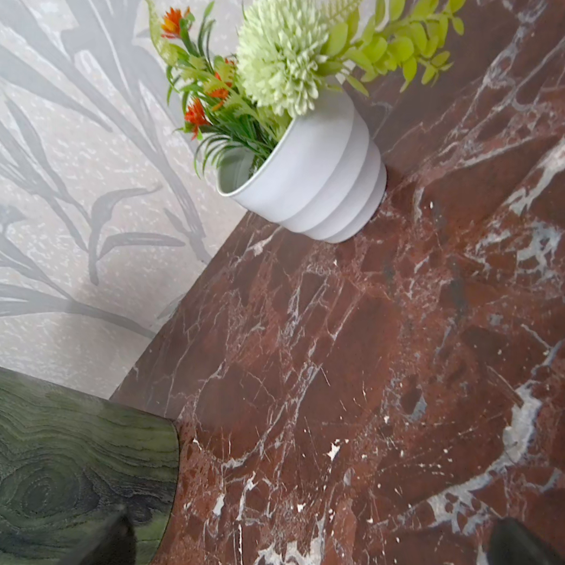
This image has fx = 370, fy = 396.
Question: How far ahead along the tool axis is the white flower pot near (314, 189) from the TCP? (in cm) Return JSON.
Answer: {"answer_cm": 24.0}

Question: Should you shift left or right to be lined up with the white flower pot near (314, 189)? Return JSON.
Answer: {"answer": "right"}

